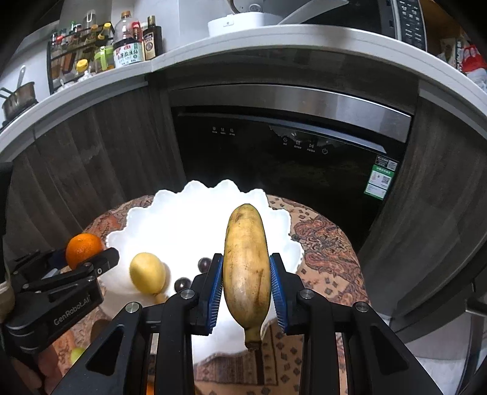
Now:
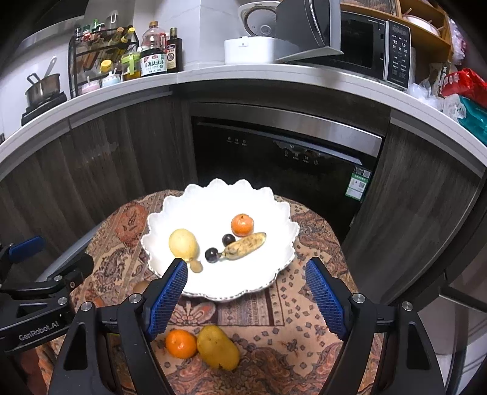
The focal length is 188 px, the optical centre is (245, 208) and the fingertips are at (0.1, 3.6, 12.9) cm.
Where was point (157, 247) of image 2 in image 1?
[117, 277]
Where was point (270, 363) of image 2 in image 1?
out of view
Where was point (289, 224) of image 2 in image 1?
[290, 244]
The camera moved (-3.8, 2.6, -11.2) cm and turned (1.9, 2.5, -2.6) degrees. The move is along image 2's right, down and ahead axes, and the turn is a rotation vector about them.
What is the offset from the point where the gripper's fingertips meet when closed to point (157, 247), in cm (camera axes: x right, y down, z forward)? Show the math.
In image 1: (117, 277)
Lens distortion: too large to triangulate
Estimated depth ≈ 31.7 cm
Right of the camera ≈ -16.3 cm
Down from the camera ≈ 7.1 cm
From the fingertips = (right, down, depth) - fingertips = (-16.3, 7.1, 31.7) - (0.1, 3.6, 12.9) = (-16.4, 3.5, 18.8) cm
Is that point where the fingertips would close? no
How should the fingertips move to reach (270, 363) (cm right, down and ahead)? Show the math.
In image 1: out of view, so can't triangulate
Estimated depth ≈ 20.1 cm
Right of the camera ≈ 3.5 cm
Down from the camera ≈ 22.2 cm
From the fingertips = (right, down, depth) - fingertips = (3.5, 22.2, 20.1) - (0.1, 3.6, 12.9) = (3.4, 18.6, 7.2) cm
Is that point where the fingertips would close? no
